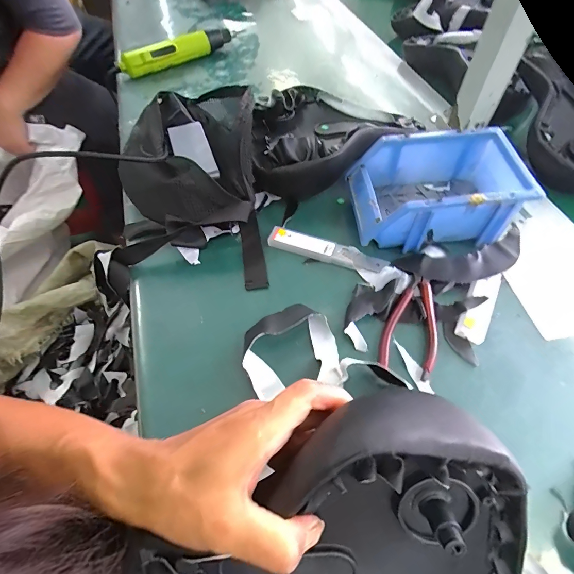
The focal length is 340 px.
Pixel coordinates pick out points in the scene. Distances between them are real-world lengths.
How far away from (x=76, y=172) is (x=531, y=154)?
990mm

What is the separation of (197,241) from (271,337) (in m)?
0.16

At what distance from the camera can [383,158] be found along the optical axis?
42.5 cm

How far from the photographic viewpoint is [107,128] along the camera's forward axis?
88.5cm

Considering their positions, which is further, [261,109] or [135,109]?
[135,109]

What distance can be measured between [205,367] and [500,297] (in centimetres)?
32.0

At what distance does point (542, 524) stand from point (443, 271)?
23.2 cm

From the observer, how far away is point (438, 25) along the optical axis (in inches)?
27.87

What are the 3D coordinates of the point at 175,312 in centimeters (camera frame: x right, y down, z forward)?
(-12.5, 2.9, 38.4)

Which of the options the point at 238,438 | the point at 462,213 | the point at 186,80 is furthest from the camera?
the point at 186,80

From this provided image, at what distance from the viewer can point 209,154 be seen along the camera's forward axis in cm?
41.1

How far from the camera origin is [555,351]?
340 millimetres

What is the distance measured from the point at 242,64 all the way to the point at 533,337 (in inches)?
29.88

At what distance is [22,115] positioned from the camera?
3.009ft

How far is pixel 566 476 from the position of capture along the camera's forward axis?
0.927 ft

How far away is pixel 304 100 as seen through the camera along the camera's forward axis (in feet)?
1.65

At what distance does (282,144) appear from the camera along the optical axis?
1.321ft

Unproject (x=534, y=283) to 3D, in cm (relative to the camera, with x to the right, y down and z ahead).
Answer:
(27.3, -0.4, 37.8)

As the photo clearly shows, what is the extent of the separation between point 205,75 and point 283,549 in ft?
2.55

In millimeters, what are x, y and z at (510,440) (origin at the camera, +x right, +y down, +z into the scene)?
(196, 134, 299)

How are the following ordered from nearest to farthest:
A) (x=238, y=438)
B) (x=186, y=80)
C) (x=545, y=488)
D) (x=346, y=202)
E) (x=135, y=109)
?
(x=238, y=438) < (x=545, y=488) < (x=346, y=202) < (x=135, y=109) < (x=186, y=80)

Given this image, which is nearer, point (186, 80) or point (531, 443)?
point (531, 443)
